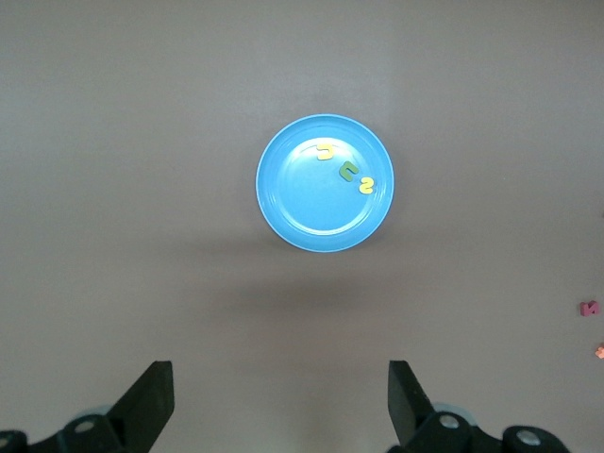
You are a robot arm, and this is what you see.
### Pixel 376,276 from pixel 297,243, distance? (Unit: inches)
approx. 5.4 in

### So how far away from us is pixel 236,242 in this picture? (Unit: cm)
approx. 56.1 cm

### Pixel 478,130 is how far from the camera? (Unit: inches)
approx. 21.1 in

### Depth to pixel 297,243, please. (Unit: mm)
approx. 541 mm

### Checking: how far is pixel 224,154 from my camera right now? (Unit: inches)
approx. 21.1 in

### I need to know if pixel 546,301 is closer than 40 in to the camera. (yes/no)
yes

